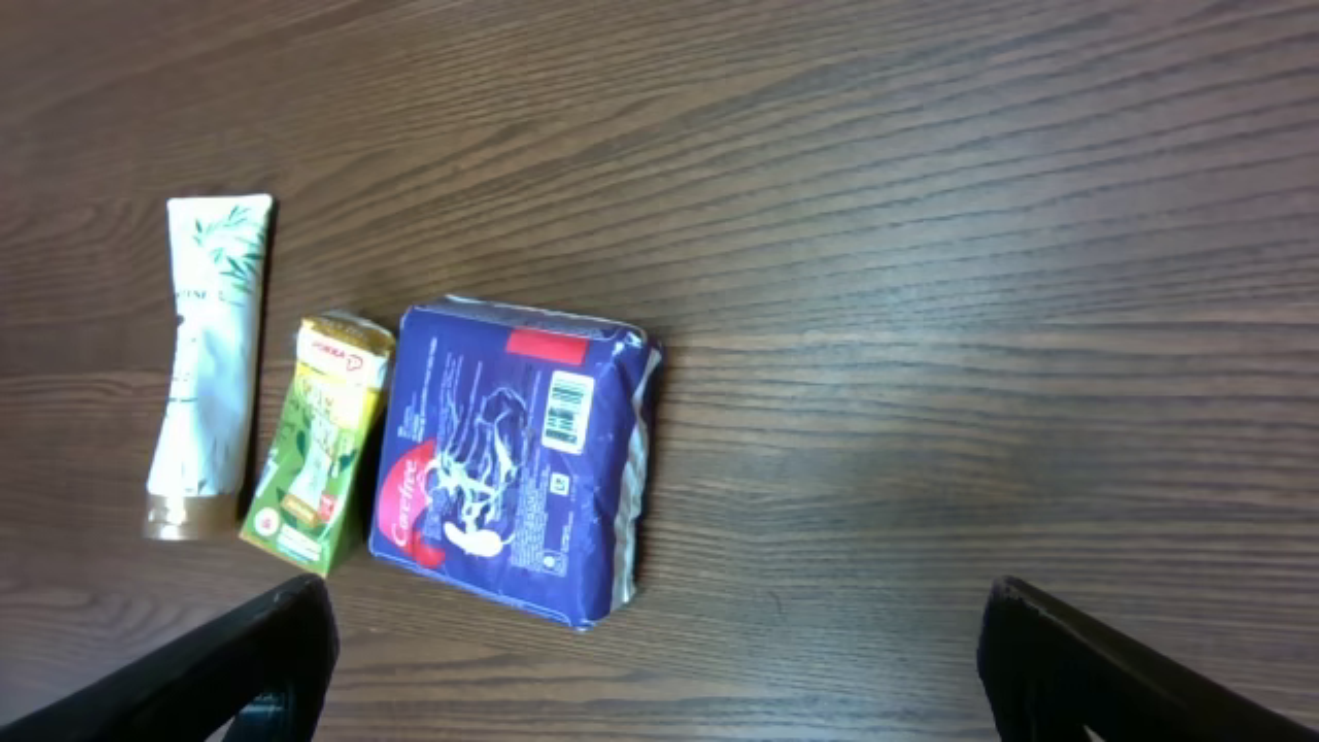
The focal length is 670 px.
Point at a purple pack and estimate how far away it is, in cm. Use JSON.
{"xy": [516, 452], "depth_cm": 28.8}
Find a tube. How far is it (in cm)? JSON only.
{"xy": [217, 225], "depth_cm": 41.6}
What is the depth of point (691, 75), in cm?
32.2
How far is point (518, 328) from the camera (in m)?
0.297
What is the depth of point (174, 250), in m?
0.423
